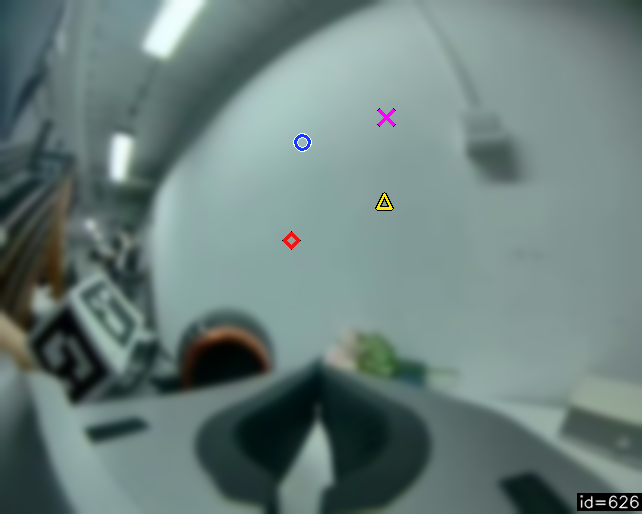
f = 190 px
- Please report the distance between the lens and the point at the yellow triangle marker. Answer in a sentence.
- I'd estimate 0.445 m.
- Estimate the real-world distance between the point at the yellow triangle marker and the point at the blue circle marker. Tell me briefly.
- Roughly 0.373 m.
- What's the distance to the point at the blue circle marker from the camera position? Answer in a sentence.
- I'd say 0.610 m.
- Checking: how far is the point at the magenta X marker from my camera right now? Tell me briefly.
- Maybe 0.445 m.
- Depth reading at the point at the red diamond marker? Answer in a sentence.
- I'd estimate 0.609 m.
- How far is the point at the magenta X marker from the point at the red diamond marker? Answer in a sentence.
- I get 0.449 m.
